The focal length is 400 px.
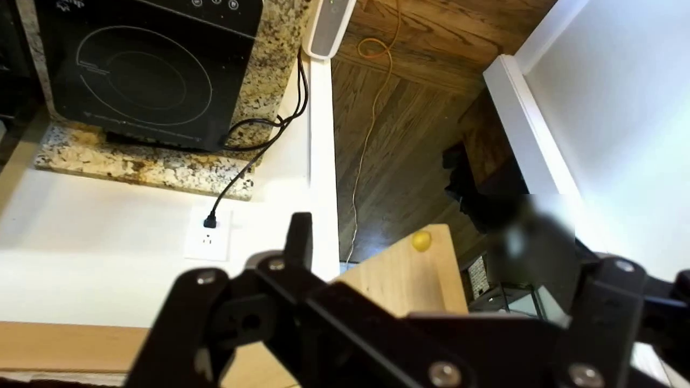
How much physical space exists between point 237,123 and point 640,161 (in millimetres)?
1314

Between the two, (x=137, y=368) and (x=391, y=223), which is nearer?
(x=137, y=368)

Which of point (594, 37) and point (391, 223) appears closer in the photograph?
point (594, 37)

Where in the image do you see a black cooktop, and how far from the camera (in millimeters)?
(145, 76), 655 millimeters

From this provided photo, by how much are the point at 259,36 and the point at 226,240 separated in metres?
0.424

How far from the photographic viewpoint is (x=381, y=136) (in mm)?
2332

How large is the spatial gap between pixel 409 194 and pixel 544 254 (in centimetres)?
275.3

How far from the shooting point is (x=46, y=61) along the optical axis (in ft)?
2.052

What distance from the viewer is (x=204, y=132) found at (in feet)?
2.547

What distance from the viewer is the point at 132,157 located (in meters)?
0.843

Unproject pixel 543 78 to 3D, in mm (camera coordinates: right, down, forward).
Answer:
(869, -517, 1758)

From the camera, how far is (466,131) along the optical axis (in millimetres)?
2183

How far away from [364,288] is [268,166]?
79.2cm

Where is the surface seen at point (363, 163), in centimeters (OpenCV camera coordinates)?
(9.9, -20.6, 252.3)

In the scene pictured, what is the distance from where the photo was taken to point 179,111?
2.380 ft

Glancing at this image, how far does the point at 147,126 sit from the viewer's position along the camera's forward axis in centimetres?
75.0

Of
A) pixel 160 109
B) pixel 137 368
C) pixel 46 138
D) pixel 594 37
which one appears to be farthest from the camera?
pixel 594 37

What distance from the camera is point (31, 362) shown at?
35.0cm
